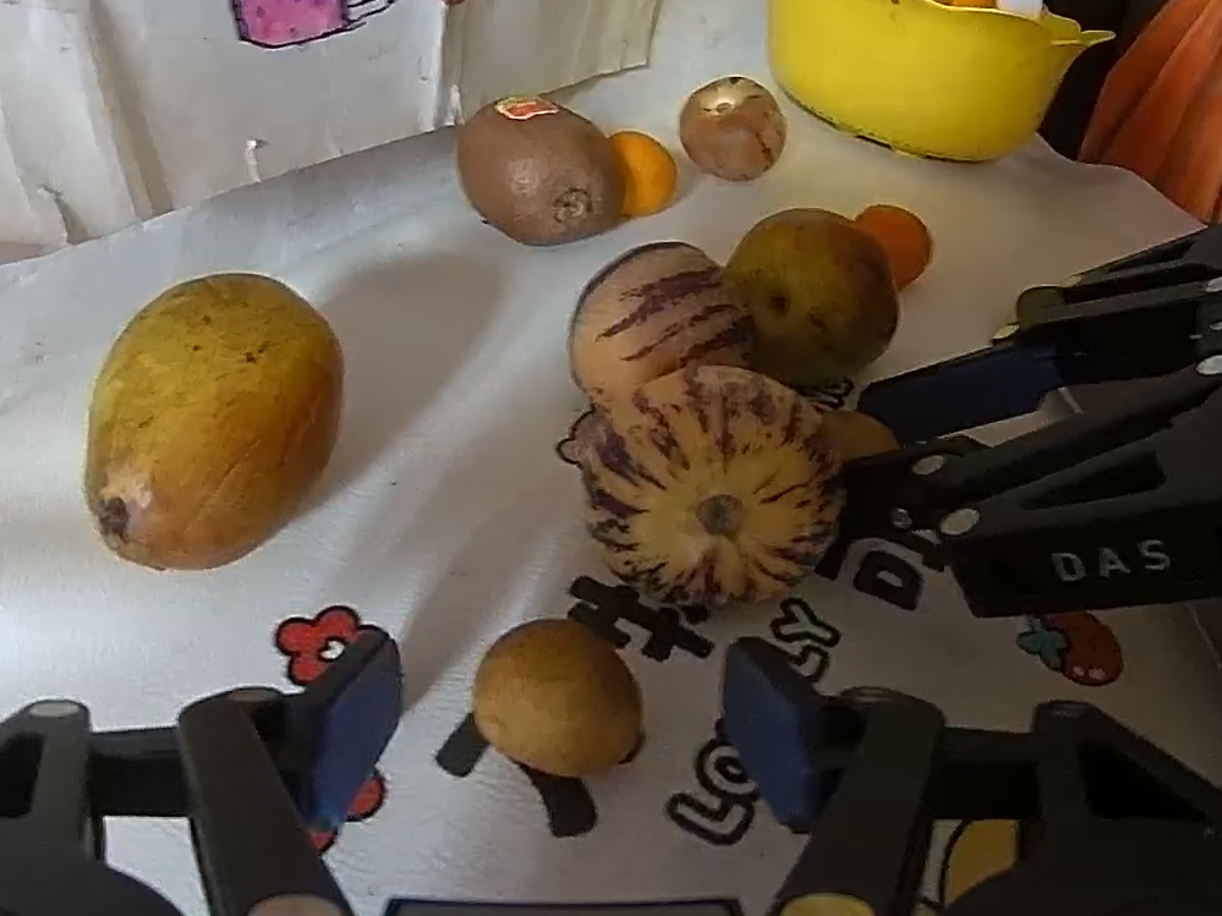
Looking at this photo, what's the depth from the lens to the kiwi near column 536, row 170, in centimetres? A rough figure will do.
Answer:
29 centimetres.
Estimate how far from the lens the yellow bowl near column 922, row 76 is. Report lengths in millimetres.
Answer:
409 millimetres.
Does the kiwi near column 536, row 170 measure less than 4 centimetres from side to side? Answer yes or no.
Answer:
No.
